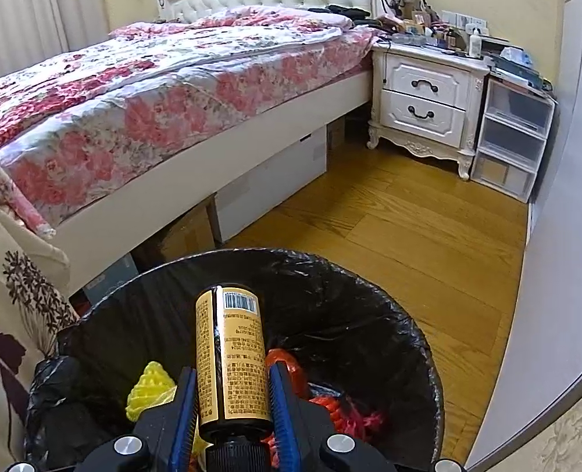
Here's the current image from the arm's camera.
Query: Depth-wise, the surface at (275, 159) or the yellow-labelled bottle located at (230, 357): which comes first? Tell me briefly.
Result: The closer one is the yellow-labelled bottle located at (230, 357).
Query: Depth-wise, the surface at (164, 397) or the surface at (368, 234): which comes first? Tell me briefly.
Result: The closer one is the surface at (164, 397).
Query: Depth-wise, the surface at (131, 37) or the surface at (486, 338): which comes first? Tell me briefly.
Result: The closer one is the surface at (486, 338).
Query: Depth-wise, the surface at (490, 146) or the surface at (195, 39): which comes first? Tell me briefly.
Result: The closer one is the surface at (195, 39).
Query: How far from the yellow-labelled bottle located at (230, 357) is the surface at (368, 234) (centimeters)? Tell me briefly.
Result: I'd say 115.2 cm.
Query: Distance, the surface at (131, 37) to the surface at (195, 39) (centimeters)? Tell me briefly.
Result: Best guess: 123.3 cm.
